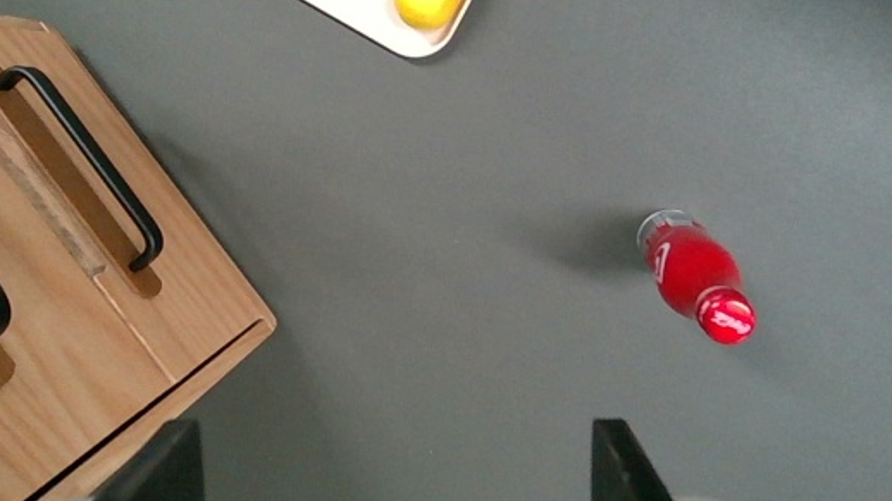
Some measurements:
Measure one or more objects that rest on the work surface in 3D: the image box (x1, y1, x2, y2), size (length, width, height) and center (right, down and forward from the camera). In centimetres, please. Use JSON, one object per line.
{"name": "red soda bottle", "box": [637, 210, 756, 344], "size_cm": [4.3, 4.0, 19.1], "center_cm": [15.9, 0.5, 45.1]}

